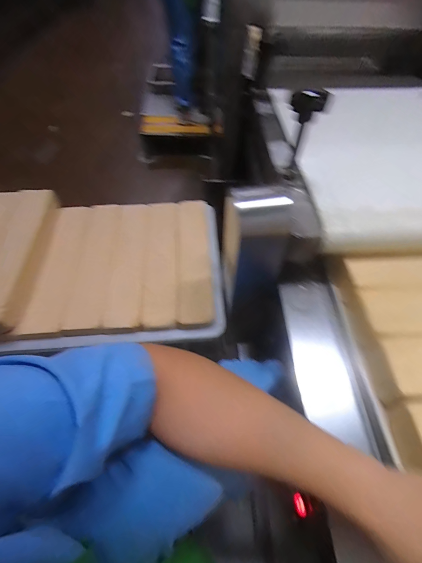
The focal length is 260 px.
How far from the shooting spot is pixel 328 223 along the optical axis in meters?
0.418

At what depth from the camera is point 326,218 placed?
42.0cm

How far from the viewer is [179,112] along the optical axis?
7.702ft

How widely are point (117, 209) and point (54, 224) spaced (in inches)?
5.95

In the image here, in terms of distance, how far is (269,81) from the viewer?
74.8 cm

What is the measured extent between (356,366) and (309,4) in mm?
958

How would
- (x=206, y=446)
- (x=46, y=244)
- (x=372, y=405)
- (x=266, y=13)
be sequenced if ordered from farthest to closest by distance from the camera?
1. (x=266, y=13)
2. (x=46, y=244)
3. (x=372, y=405)
4. (x=206, y=446)

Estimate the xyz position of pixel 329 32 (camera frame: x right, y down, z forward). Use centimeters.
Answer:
(31.7, -66.5, 70.0)

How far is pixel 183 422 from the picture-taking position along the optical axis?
224mm

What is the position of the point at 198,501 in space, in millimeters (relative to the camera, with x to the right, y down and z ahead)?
(-12, 217, 259)

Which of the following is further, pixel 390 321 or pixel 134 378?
pixel 390 321

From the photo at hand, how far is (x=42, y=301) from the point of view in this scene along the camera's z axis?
0.538 metres

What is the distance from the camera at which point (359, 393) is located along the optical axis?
367 mm

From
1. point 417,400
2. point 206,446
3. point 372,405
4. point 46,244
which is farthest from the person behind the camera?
point 46,244

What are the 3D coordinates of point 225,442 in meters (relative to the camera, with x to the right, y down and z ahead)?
(0.013, 0.138, 0.224)

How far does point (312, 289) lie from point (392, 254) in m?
0.136

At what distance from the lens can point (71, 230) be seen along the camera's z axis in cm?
62.0

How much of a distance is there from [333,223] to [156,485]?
0.420m

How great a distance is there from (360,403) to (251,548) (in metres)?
0.834

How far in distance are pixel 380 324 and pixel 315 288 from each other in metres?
0.119

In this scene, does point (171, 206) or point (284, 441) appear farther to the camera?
point (171, 206)

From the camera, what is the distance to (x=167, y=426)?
0.223m

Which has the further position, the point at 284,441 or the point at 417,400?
the point at 417,400
